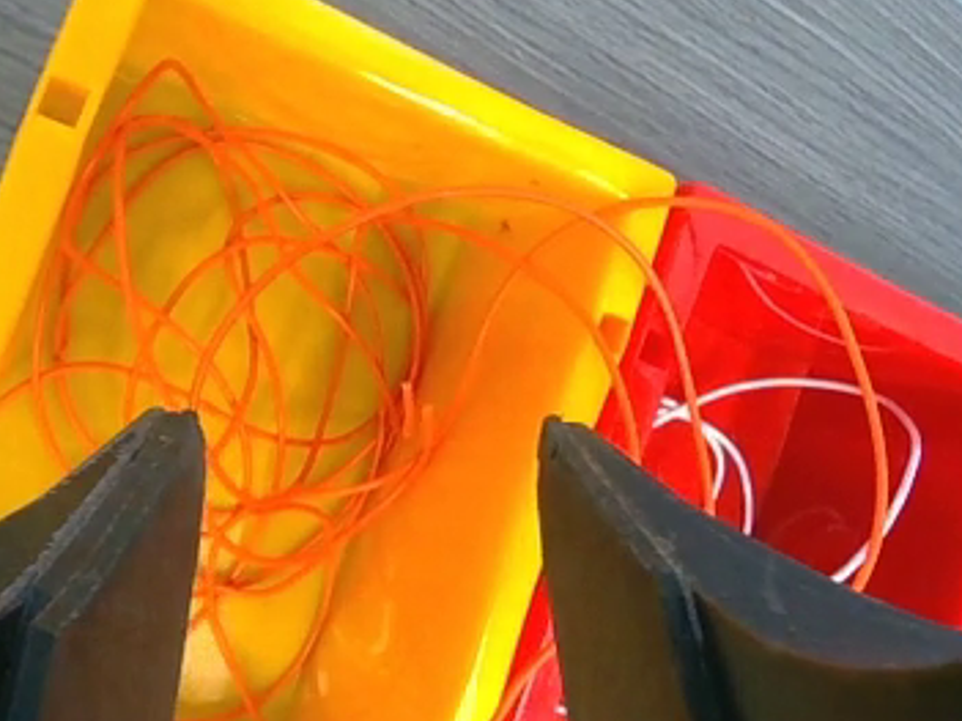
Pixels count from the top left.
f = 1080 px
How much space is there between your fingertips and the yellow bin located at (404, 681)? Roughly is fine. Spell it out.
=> eleven centimetres
